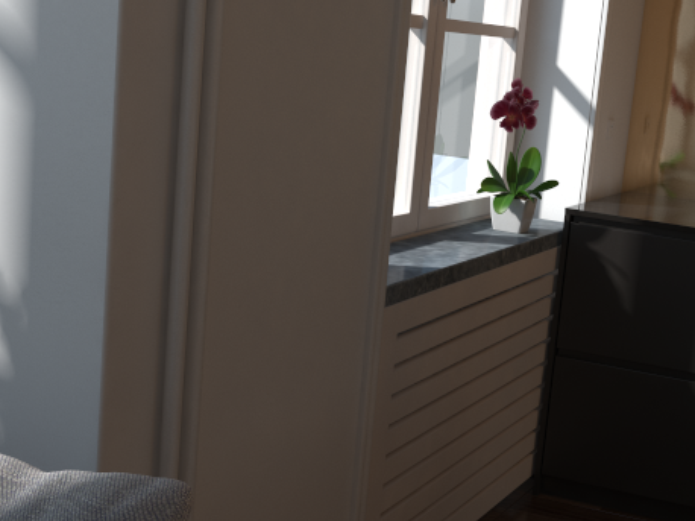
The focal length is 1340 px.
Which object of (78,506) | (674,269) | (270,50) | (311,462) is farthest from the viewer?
(674,269)

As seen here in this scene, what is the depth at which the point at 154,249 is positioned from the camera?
2078mm

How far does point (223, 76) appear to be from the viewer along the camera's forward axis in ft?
7.15

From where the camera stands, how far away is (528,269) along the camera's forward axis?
3706 millimetres

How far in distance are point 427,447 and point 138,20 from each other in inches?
61.2

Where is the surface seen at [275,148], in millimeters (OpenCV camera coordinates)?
(-122, -193, 2360)

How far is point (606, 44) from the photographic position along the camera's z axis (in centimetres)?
404

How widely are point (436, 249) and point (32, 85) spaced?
61.2 inches

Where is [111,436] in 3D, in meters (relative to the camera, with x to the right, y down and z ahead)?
(-0.35, 0.26, 2.05)

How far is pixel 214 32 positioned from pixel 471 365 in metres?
1.54

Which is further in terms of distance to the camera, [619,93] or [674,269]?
[619,93]

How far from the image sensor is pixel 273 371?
2.48 m

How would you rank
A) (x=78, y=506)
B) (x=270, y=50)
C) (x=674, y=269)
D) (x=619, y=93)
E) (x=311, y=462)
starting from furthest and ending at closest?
(x=619, y=93) → (x=674, y=269) → (x=311, y=462) → (x=270, y=50) → (x=78, y=506)

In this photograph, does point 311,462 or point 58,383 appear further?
point 311,462

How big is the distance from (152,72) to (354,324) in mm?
900

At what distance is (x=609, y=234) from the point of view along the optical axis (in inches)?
151

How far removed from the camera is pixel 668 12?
4.38 meters

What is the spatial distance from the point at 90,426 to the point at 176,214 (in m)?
0.34

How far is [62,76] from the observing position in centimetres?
198

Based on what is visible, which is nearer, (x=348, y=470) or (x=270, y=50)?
(x=270, y=50)

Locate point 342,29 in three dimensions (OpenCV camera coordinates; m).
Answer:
(-0.01, -0.42, 2.51)

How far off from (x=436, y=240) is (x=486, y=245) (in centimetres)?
13

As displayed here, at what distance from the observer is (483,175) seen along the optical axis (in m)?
22.7
